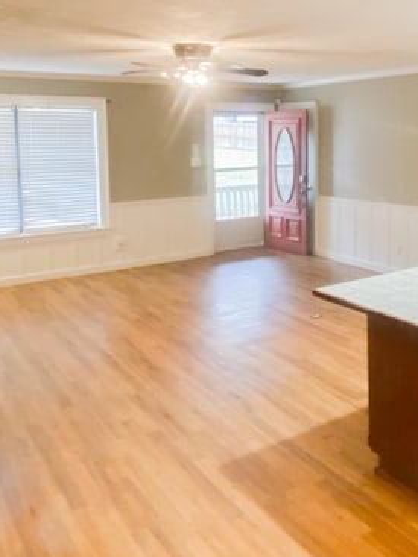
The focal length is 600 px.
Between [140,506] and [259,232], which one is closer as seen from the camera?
[140,506]

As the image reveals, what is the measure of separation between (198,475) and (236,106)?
592 centimetres

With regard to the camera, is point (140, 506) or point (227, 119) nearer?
point (140, 506)

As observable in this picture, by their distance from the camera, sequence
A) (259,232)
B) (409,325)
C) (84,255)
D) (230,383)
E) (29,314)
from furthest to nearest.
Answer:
1. (259,232)
2. (84,255)
3. (29,314)
4. (230,383)
5. (409,325)

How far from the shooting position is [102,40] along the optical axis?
4253 mm

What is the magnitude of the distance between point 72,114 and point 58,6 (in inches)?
155

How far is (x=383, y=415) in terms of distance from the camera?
9.43ft

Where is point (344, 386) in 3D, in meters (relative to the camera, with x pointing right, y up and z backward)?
(0.91, -0.70, -3.99)

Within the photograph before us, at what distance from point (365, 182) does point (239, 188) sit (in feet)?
7.06

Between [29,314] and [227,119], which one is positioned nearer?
[29,314]

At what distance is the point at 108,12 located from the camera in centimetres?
329

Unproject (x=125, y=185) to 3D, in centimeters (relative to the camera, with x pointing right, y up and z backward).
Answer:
(-101, 118, -744)

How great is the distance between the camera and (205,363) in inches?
178

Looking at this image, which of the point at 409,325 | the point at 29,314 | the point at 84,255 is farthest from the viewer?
the point at 84,255

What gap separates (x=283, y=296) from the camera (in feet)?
20.2

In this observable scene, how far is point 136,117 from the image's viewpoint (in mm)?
7346

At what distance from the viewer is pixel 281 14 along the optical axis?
3.27m

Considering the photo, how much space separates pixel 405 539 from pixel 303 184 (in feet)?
19.3

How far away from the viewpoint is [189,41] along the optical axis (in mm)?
4210

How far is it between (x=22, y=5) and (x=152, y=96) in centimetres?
434

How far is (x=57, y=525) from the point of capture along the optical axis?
2.78 metres

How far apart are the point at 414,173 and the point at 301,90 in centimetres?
232

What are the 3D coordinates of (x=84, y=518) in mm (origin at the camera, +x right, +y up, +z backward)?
(-536, -1043, -2823)
